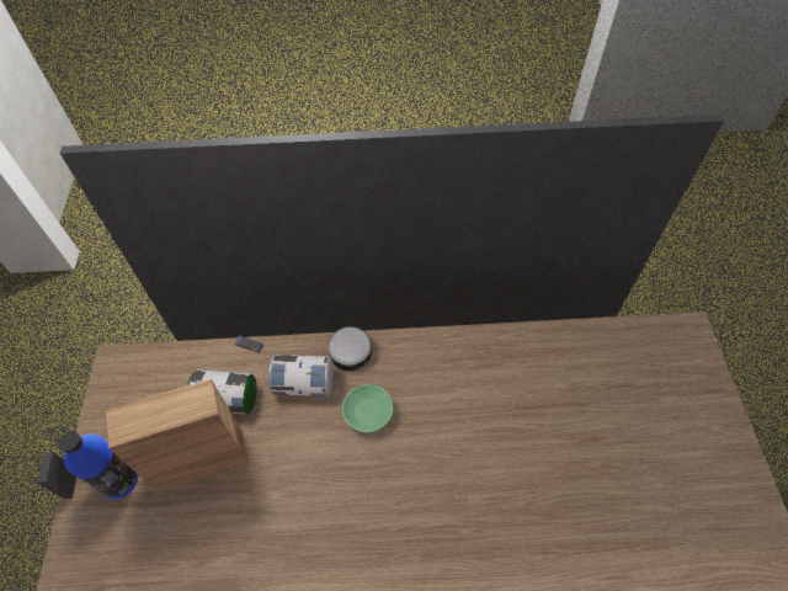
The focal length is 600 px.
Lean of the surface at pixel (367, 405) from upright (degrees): 88
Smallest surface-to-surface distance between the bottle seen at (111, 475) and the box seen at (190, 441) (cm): 3.1
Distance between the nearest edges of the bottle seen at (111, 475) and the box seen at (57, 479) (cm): 4.3
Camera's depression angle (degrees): 56
